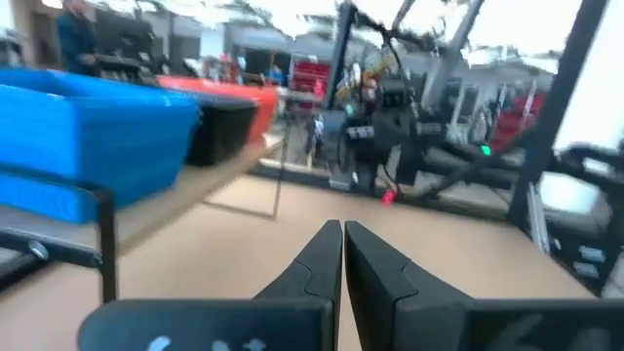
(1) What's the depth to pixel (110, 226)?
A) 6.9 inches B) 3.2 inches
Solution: A)
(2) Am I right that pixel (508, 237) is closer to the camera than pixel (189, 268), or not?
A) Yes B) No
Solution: B)
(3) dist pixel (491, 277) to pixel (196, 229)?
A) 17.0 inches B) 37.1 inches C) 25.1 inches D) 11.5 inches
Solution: A)
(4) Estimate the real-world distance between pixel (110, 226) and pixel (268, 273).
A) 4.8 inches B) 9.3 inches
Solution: B)
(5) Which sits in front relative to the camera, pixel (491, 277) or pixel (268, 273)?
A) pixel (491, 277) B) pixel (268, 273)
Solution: B)
